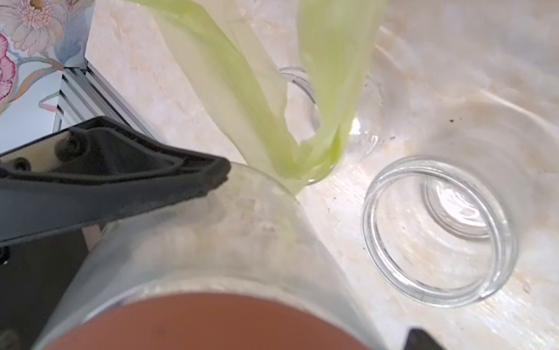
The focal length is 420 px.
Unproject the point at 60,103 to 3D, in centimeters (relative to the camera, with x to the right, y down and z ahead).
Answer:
(-40.4, -12.1, 71.1)

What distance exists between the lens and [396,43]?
14.06 inches

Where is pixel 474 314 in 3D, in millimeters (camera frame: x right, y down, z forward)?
(145, 97, 371)

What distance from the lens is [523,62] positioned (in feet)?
1.030

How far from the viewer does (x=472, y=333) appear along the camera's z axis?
37.5 centimetres

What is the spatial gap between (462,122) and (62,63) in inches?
24.84

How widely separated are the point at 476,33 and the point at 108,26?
1.588 ft

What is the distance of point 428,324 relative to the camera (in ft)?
1.296

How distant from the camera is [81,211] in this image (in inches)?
4.23

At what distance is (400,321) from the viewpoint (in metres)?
0.408

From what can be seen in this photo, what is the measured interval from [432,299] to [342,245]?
0.084 metres

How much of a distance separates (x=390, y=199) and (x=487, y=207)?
0.072m

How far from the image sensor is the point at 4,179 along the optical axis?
10.8cm

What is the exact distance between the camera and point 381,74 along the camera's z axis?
1.211 feet

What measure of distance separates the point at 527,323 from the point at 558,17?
200mm

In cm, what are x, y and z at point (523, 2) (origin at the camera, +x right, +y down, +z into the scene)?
(16.0, -11.0, 30.6)

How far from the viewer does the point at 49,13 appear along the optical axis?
1.983 ft
